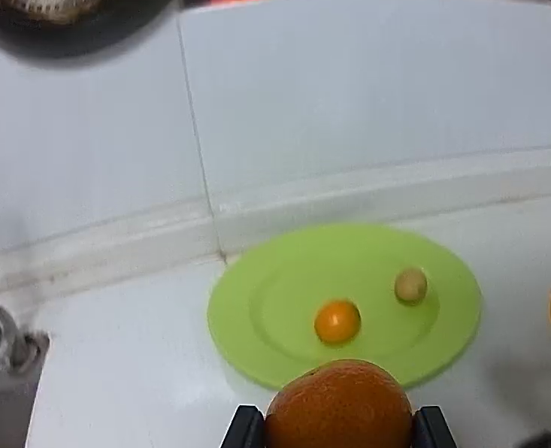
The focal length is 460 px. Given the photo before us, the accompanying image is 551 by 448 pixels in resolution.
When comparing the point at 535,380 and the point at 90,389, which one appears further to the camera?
the point at 90,389

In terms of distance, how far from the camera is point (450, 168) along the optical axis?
48.6cm

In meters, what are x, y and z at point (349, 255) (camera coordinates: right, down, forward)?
(0.069, 0.029, 0.423)

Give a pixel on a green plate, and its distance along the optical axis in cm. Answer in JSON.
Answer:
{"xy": [261, 340], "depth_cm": 33.4}

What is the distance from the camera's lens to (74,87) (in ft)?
1.265

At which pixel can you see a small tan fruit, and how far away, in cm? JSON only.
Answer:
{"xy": [409, 287], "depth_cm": 34.7}

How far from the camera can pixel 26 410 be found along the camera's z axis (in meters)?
0.322

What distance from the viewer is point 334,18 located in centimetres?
40.0

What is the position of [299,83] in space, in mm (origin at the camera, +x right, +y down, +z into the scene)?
(20, -134, 424)

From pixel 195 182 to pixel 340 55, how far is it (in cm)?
18.5

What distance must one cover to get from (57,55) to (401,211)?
38.0 centimetres

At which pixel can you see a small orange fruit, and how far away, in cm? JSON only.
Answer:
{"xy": [337, 322], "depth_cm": 31.7}

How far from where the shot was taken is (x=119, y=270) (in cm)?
45.7

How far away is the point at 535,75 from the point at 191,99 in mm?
375

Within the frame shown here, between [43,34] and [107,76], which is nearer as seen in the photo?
[43,34]

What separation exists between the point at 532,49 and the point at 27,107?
52.2 centimetres

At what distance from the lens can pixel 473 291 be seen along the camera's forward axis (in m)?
0.337

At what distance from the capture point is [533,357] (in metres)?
0.288

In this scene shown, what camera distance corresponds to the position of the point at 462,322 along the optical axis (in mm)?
311

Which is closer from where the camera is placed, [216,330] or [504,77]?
[216,330]
